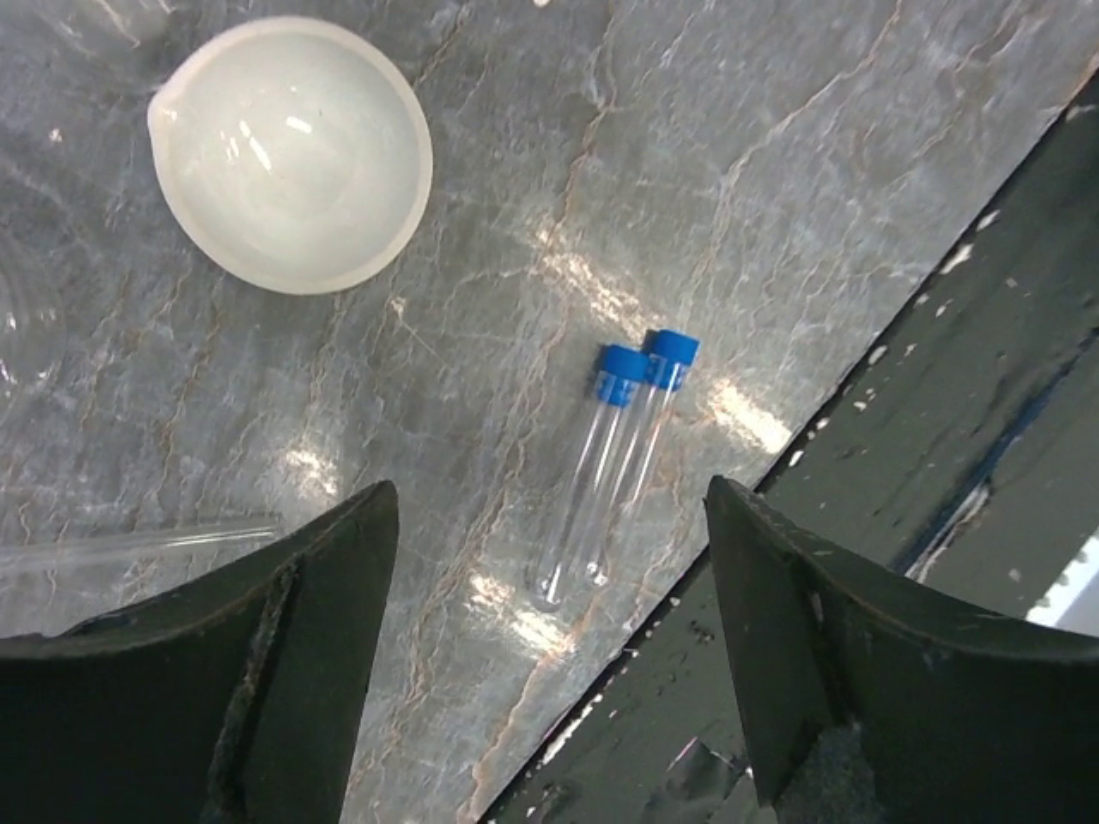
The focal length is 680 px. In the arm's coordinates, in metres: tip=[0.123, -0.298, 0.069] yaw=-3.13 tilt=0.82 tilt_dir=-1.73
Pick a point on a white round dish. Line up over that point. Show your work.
White round dish: at (287, 129)
Going straight down, the gripper lands at: (520, 461)
Error right in the image: about -0.061 m
Error up in the image: about 0.089 m
Image right, in the arm's axes = (cos(yaw), sin(yaw)) = (cos(-3.13), sin(-3.13)) = (-1.000, -0.012)
Image up, in the arm's axes = (-sin(yaw), cos(yaw)) = (0.012, -1.000)
Move = error right * image right + error up * image up = -0.061 * (-1.000, -0.012) + 0.089 * (0.012, -1.000) = (0.062, -0.088) m
New position = tip + move = (0.123, -0.298) + (0.062, -0.088) = (0.185, -0.386) m
Length of the move = sqrt(0.062^2 + (-0.088)^2) = 0.108 m
Lined up to begin with (within 0.02 m)? 0.108 >= 0.02, so no
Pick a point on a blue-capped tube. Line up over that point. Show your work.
Blue-capped tube: at (581, 510)
Going straight down, the gripper lands at: (520, 461)
Error right in the image: about 0.019 m
Error up in the image: about -0.016 m
Image right, in the arm's axes = (cos(yaw), sin(yaw)) = (cos(-3.13), sin(-3.13)) = (-1.000, -0.012)
Image up, in the arm's axes = (-sin(yaw), cos(yaw)) = (0.012, -1.000)
Move = error right * image right + error up * image up = 0.019 * (-1.000, -0.012) + (-0.016) * (0.012, -1.000) = (-0.019, 0.016) m
New position = tip + move = (0.123, -0.298) + (-0.019, 0.016) = (0.104, -0.282) m
Length of the move = sqrt((-0.019)^2 + 0.016^2) = 0.025 m
Lined up to begin with (within 0.02 m)? 0.025 >= 0.02, so no
